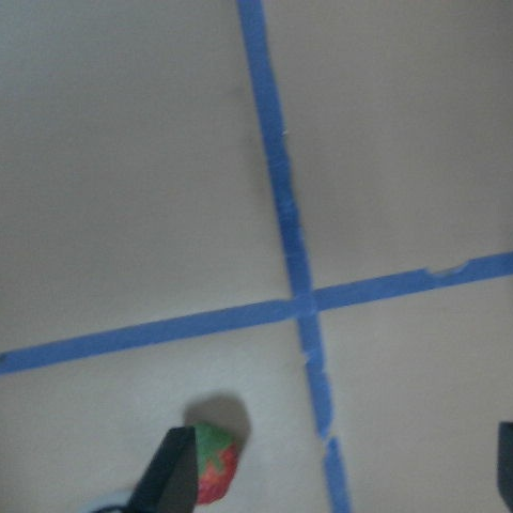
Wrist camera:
Input: Report the depth value at the strawberry at pixel column 218, row 470.
A. 4.3 in
B. 7.9 in
C. 14.8 in
Output: B. 7.9 in
Input: You're looking through the wrist camera. How would you move to aim straight at the strawberry at pixel column 218, row 470?
A. 1.9 in to the left, then 1.3 in down
B. 1.9 in to the left, then 1.3 in up
C. 1.9 in to the right, then 1.3 in down
D. 1.9 in to the right, then 1.3 in up
Output: A. 1.9 in to the left, then 1.3 in down
